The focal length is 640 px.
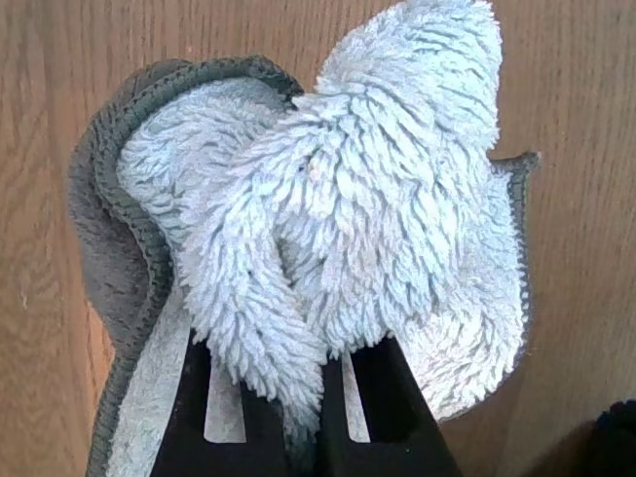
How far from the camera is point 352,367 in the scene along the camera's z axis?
10.3cm

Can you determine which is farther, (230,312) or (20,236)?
(20,236)

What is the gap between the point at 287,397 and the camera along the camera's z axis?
3.69 inches

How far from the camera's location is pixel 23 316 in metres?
0.464

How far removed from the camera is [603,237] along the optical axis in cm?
50.3

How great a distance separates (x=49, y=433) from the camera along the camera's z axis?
0.508 m

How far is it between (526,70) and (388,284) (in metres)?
0.386

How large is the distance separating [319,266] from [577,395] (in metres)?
0.519

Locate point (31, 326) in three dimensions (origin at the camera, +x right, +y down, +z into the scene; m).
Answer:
(-0.223, 0.068, 0.468)

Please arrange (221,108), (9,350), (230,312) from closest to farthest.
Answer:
(230,312) < (221,108) < (9,350)

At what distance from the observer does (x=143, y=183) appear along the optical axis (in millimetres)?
118

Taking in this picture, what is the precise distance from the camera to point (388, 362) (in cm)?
10.0

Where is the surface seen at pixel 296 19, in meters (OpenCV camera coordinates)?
(-0.016, -0.139, 0.417)

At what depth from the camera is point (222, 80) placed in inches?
5.08

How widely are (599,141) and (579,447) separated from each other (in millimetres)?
270

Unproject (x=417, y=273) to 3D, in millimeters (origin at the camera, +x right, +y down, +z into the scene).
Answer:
(15, 6, 105)

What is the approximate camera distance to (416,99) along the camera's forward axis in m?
0.102

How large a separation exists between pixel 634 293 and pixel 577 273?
0.051m

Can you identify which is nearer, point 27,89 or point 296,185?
point 296,185

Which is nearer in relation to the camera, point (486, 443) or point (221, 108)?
point (221, 108)

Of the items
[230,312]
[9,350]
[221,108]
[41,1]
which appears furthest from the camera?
[9,350]

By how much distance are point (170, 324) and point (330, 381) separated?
36 millimetres

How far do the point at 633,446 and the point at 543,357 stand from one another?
8.7cm
